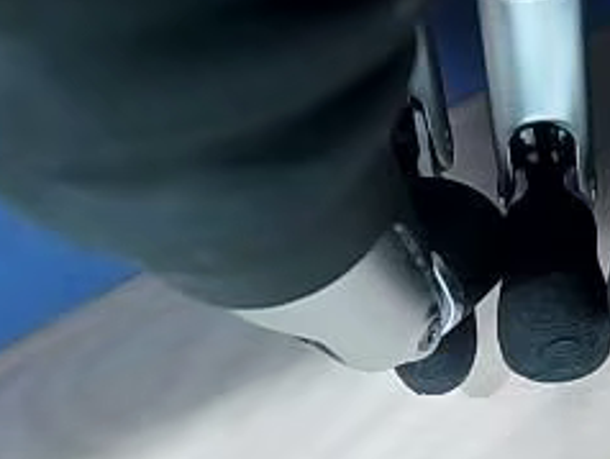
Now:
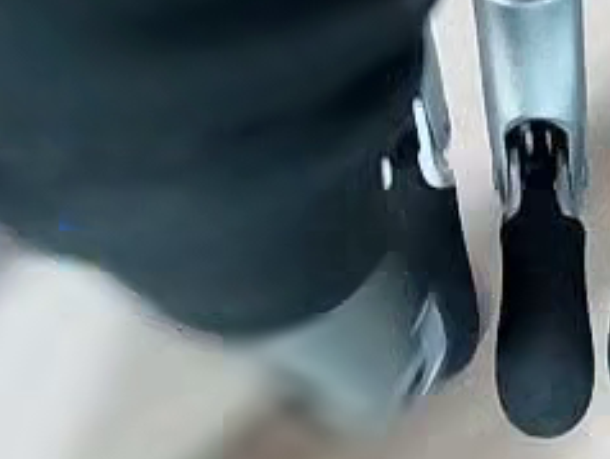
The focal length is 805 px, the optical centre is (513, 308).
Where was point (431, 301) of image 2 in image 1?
on the gripper
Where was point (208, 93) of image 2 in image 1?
on the gripper
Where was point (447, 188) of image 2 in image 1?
on the gripper
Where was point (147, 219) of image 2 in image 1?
on the gripper
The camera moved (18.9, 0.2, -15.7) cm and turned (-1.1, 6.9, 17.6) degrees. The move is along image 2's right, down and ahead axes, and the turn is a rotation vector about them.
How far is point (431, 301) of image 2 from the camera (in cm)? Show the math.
In image 1: it moves with the camera, so can't triangulate
Depth ≈ 11.2 cm
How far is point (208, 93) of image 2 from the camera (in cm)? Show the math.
In image 1: it moves with the camera, so can't triangulate
Depth ≈ 5.3 cm
